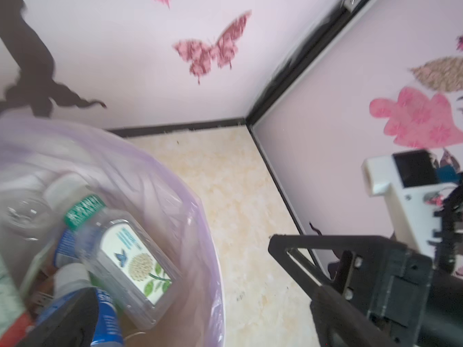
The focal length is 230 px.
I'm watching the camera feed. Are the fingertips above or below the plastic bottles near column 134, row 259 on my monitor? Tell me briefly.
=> In the 2D image, the fingertips are below the plastic bottles near column 134, row 259.
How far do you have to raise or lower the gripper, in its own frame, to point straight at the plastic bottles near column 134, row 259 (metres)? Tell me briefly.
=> Shift 0.079 m down.
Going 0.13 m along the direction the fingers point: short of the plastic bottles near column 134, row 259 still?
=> No
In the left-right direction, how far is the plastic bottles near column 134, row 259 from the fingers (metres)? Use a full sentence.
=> The off-center distance of the plastic bottles near column 134, row 259 from the gripper centerline is 0.063 m left.
